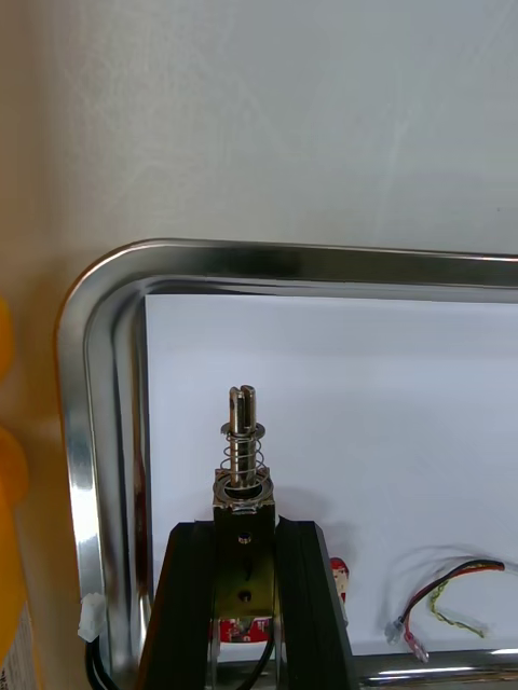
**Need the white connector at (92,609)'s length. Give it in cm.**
2.1 centimeters

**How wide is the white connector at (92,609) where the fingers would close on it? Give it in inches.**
0.4 inches

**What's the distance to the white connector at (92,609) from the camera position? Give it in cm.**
17.6 centimeters

